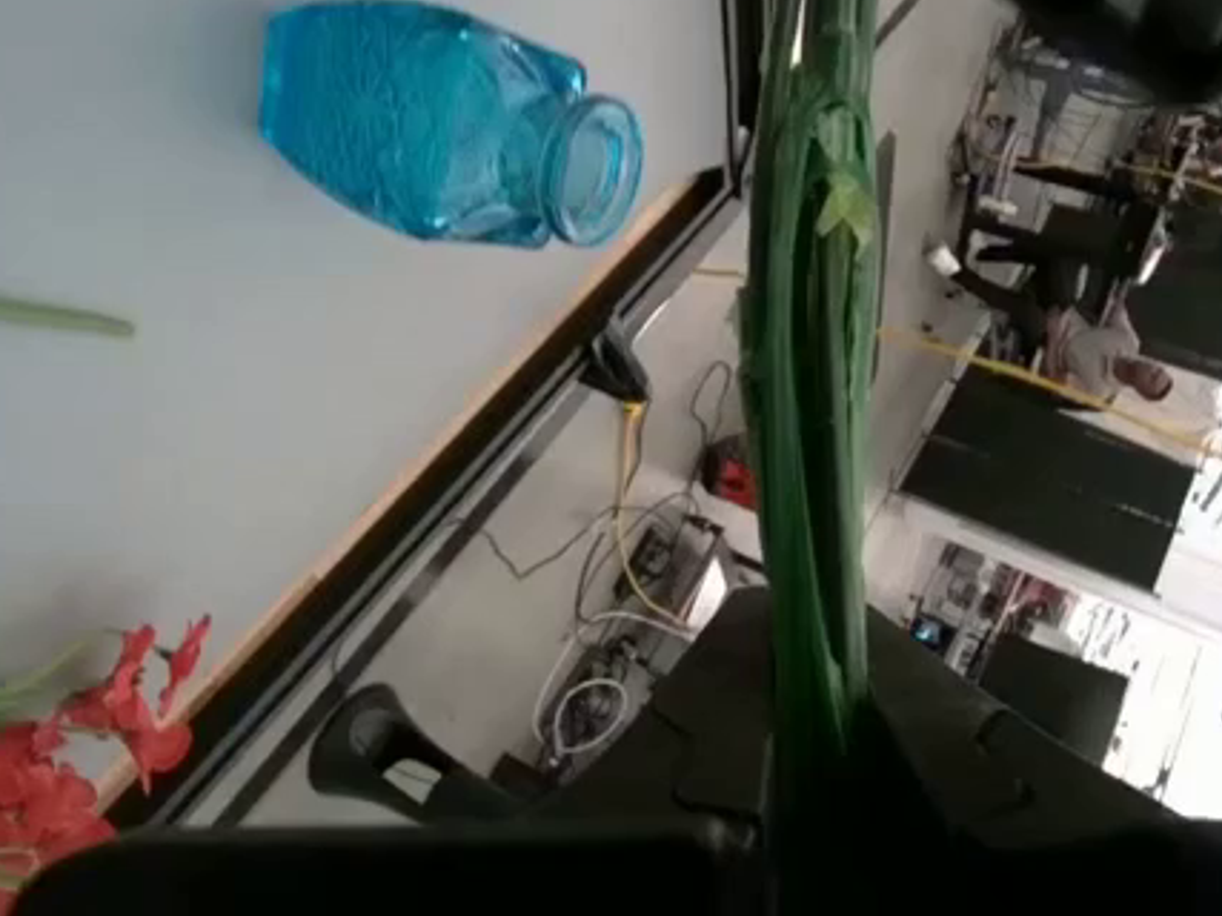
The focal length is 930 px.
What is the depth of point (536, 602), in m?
2.887
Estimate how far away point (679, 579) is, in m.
3.838
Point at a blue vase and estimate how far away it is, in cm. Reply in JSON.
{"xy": [427, 113], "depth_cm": 28.1}
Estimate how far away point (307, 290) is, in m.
0.375
